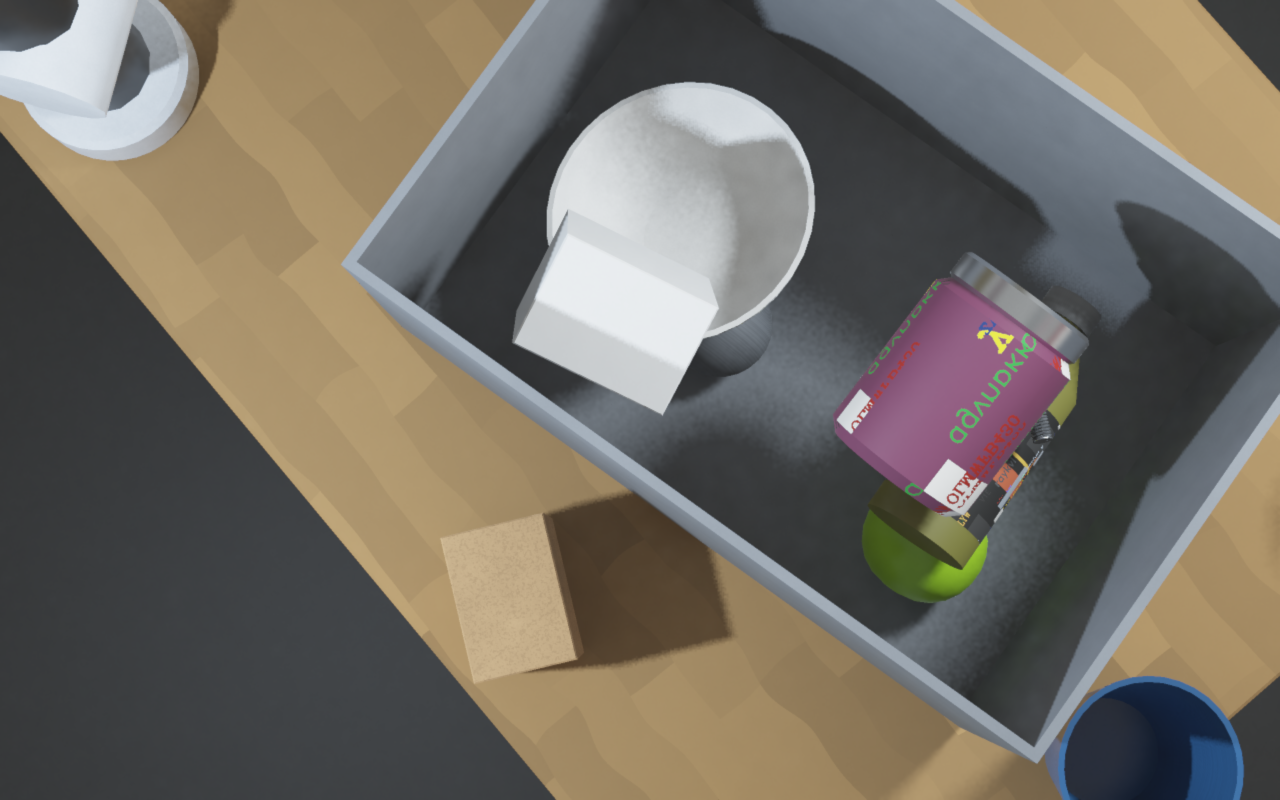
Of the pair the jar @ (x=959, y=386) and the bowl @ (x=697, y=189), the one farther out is the bowl.
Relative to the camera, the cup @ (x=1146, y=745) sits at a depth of 109 centimeters.
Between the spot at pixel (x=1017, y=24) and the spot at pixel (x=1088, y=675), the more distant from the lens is the spot at pixel (x=1017, y=24).
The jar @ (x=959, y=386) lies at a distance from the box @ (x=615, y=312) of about 16 centimeters.
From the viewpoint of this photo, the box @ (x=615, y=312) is 94 centimeters away.
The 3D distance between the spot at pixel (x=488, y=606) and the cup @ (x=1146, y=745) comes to 37 centimeters.
